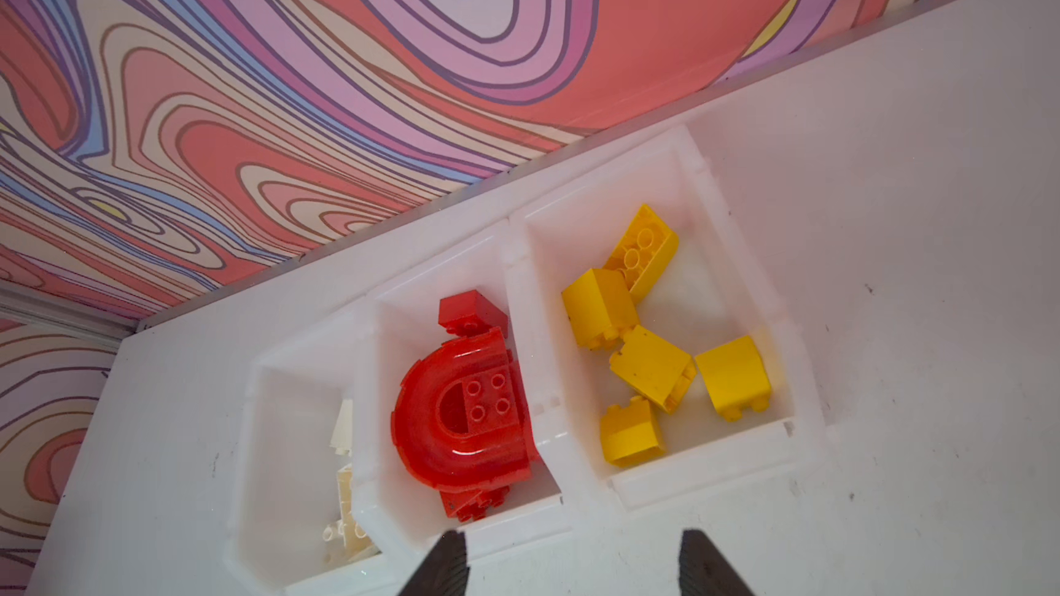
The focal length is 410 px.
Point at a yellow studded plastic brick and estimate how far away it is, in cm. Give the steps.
Location: (731, 366)
Endpoints: (722, 345), (747, 406)
Span in pixels = √((747 - 722)² + (406 - 345)²) = 66 px
Real span ≈ 3.5 cm
Depth = focal length × real span / span in pixels = 410 × 3.5 / 66 = 21.7 cm
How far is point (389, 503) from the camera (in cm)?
24.0
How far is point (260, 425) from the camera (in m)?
0.312
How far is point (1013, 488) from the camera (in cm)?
19.2
